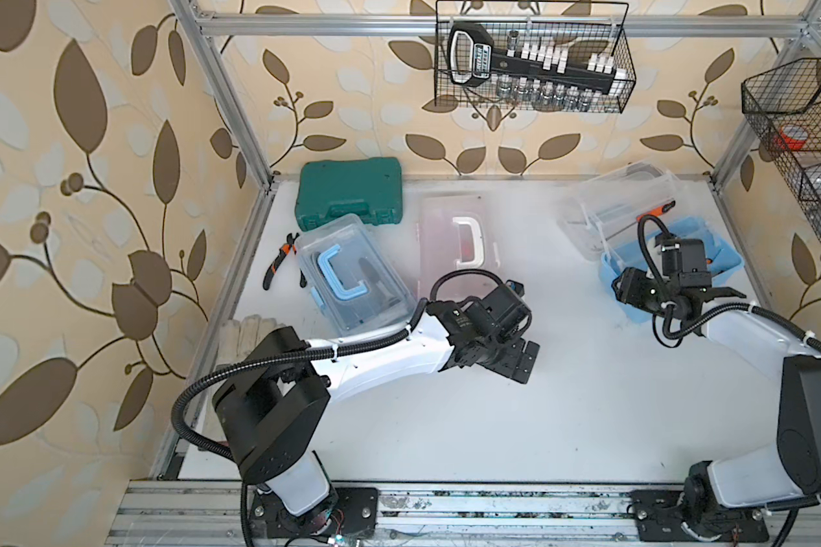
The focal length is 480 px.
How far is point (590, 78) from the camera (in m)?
0.838
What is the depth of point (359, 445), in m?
0.941
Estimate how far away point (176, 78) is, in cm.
91.4
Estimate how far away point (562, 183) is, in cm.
120.2
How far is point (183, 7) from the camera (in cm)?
89.5
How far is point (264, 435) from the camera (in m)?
0.441
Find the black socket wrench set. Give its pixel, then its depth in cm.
(527, 74), 86.1 cm
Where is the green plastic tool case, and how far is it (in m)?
(369, 188), 1.177 m
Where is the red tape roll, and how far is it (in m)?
(790, 136), 0.819 m
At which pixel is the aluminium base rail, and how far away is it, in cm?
(188, 532), 73.3 cm
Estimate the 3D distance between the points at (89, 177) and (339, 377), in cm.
53.1
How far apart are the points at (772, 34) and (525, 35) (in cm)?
50.4
